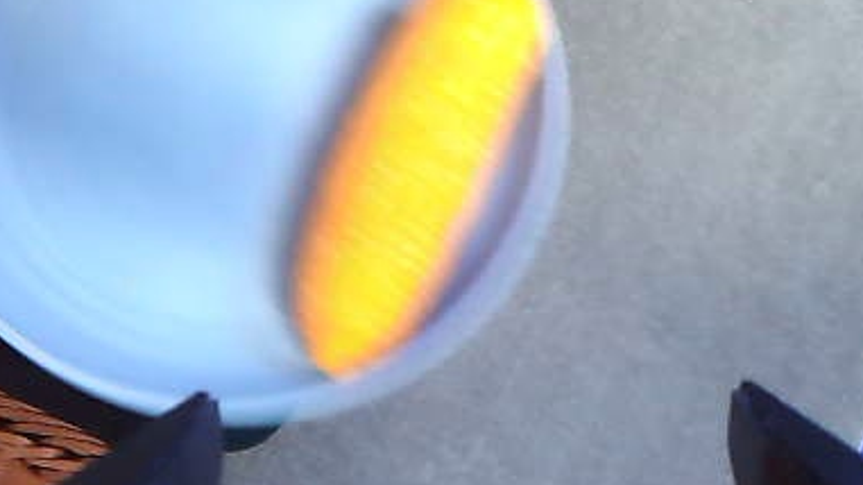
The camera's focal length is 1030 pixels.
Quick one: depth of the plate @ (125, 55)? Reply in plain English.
It's 36.6 cm away.
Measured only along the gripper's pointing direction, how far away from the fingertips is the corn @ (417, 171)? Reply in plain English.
Approx. 22.6 cm.
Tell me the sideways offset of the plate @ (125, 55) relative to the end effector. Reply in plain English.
My estimate is 12.7 cm to the left.
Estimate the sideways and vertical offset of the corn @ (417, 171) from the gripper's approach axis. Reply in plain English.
You'd move 2.2 cm to the left and 5.4 cm down.
